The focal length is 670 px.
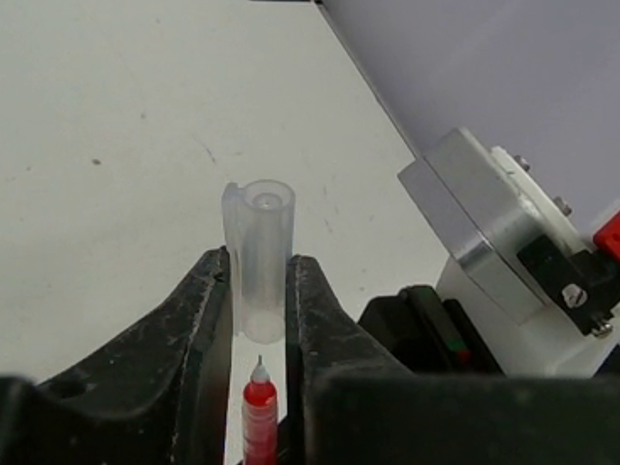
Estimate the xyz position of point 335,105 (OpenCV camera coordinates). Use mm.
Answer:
(29, -145, 751)

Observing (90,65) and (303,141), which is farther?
(303,141)

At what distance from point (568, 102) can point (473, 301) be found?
0.578m

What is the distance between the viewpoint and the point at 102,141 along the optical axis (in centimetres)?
54.7

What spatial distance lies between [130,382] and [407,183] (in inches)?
4.66

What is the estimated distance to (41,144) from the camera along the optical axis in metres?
0.513

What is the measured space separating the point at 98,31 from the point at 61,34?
1.50 inches

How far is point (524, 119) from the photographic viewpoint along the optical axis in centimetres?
74.7

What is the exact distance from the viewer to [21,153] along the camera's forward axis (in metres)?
0.499

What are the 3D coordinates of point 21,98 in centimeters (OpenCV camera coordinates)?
(-23.4, -10.8, 52.1)

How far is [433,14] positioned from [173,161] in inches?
15.75

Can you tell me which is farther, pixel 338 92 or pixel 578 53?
pixel 338 92

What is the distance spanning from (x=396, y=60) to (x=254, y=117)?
0.266 metres

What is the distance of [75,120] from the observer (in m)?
0.542

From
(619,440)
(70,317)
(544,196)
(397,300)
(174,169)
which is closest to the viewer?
(619,440)

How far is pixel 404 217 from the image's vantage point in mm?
723

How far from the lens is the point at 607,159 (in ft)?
2.287

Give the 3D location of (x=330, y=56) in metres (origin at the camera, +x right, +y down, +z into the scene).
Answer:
(0.024, -0.213, 0.795)

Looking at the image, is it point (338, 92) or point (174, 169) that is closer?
point (174, 169)

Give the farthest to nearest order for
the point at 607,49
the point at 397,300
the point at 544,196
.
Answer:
the point at 607,49, the point at 397,300, the point at 544,196

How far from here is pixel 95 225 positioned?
0.505m

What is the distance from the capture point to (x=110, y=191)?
1.732 ft

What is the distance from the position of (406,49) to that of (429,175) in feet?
2.268
